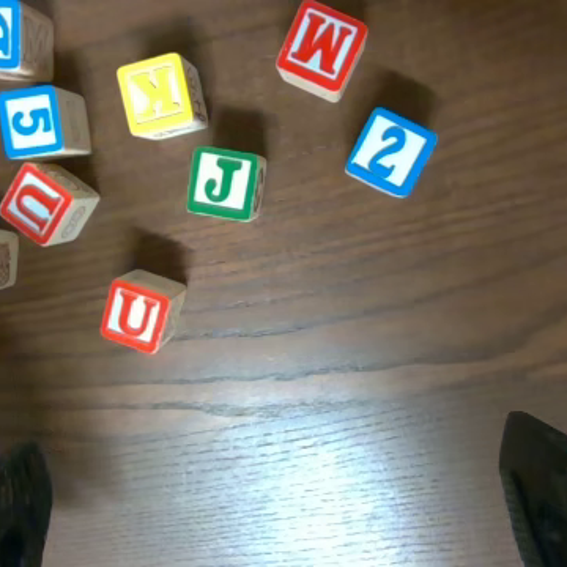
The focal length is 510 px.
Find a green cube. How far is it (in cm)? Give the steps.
Location: (226, 172)
Edges: (191, 179), (262, 190)
Apparent span = √((262 - 191)² + (190 - 179)²) = 72 px
Physical span ≈ 3.3 cm
Depth = focal length × physical span / apparent span = 510 × 3.3 / 72 = 23.4 cm
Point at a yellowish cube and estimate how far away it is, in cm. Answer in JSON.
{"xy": [159, 79], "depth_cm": 22.5}
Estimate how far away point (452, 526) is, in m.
0.275
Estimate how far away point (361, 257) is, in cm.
25.6
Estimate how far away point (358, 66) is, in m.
0.241
